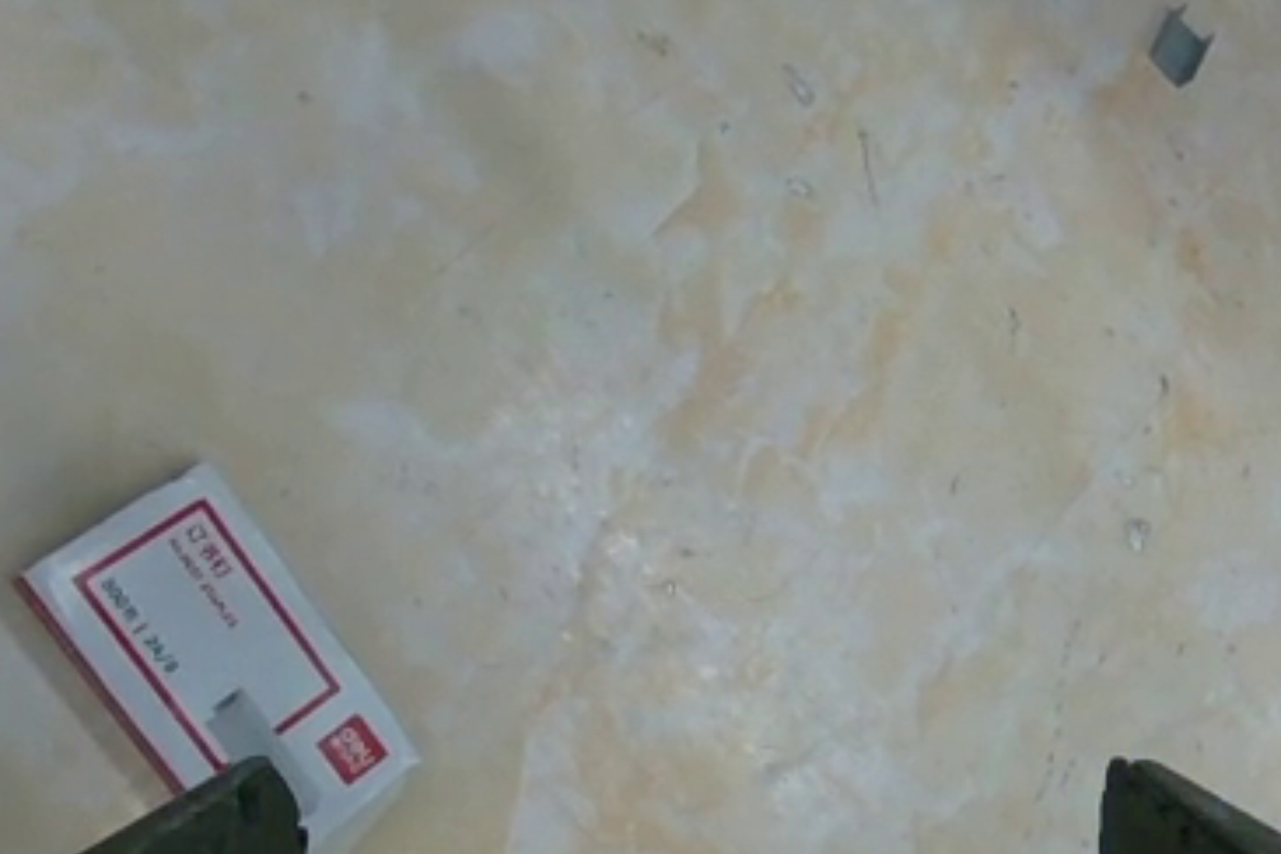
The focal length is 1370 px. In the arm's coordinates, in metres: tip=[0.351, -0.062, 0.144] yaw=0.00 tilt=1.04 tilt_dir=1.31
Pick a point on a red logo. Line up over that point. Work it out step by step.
Red logo: pixel (351, 747)
Spot straight below the gripper: (434, 795)
Offset right in the picture ~ -0.019 m
Offset up in the picture ~ 0.009 m
Picture right, in the arm's axes = (cos(yaw), sin(yaw)) = (cos(0.00), sin(0.00)) = (1.000, 0.000)
Picture up, in the arm's axes = (-sin(yaw), cos(yaw)) = (0.000, 1.000)
Move = offset right * picture right + offset up * picture up = -0.019 * (1.000, 0.000) + 0.009 * (0.000, 1.000) = (-0.019, 0.009) m
New position = tip + move = (0.351, -0.062) + (-0.019, 0.009) = (0.332, -0.053) m
Distance to move = sqrt((-0.019)**2 + 0.009**2) = 0.021 m
Lined up before the move (within 0.02 m)? 0.021 >= 0.02, so no
